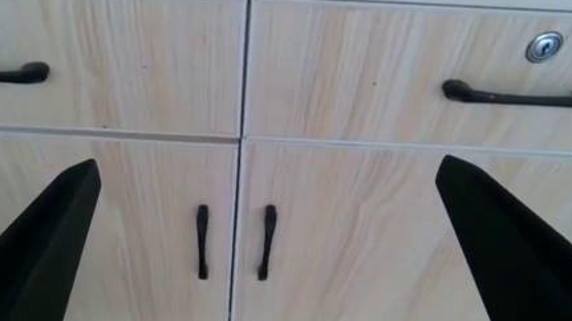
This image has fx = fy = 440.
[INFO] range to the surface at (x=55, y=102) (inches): 14.3
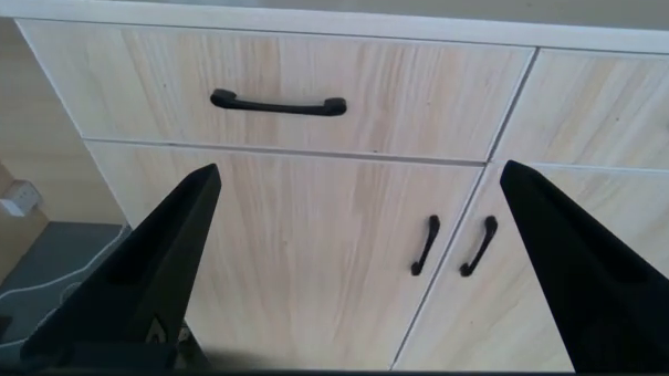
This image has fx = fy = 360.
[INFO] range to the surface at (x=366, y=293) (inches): 27.3
